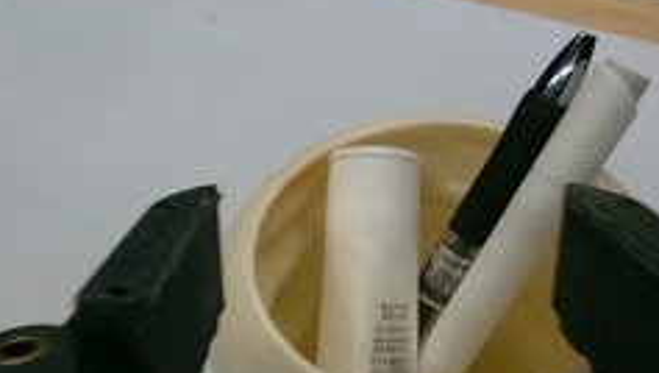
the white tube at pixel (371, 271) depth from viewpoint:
13.4 centimeters
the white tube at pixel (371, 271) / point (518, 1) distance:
36.3 centimeters
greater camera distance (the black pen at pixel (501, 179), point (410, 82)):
point (410, 82)
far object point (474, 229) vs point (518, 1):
point (518, 1)
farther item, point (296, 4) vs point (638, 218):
point (296, 4)
